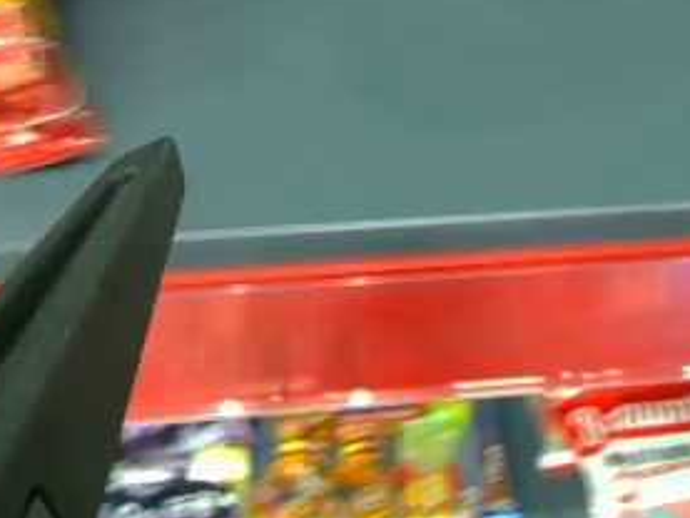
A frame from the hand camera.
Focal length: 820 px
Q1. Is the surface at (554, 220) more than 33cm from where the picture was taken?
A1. no

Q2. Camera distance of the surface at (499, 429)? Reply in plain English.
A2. The photo places the surface at (499, 429) at a depth of 59.7cm.

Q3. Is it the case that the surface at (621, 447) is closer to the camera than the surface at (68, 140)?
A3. no

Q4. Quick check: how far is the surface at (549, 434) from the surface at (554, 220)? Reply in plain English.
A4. The estimated distance from the surface at (554, 220) to the surface at (549, 434) is 41.3cm.

